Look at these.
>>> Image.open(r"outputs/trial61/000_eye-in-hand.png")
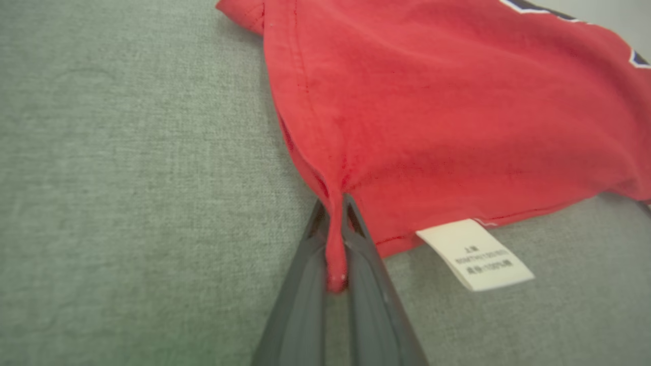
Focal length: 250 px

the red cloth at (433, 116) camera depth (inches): 5.0
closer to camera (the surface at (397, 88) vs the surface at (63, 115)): surface at (63, 115)
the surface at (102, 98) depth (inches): 3.8
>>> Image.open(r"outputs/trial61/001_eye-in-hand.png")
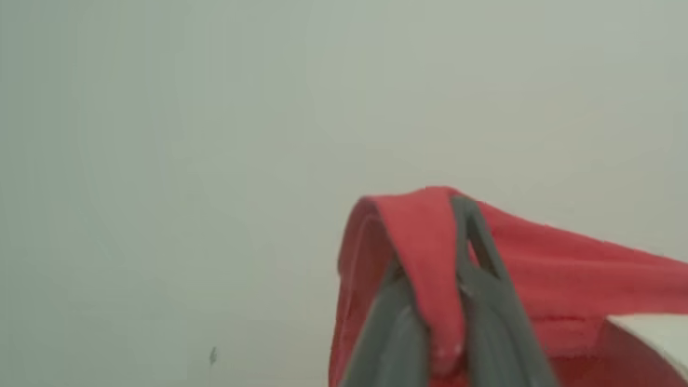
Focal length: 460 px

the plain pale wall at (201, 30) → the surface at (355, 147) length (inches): 5.0
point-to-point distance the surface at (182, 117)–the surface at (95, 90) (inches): 2.0
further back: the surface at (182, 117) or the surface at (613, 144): surface at (613, 144)
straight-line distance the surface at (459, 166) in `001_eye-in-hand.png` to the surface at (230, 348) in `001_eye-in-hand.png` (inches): 7.5
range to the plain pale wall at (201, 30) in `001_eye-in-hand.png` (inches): 12.6
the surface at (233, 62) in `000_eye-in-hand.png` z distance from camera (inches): 5.0
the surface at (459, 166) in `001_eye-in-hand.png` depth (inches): 12.4
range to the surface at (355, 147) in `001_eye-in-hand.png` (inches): 12.0
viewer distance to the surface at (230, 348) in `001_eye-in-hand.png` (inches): 11.2
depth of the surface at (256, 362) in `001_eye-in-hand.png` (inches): 11.3
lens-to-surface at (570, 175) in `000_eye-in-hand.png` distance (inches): 5.5
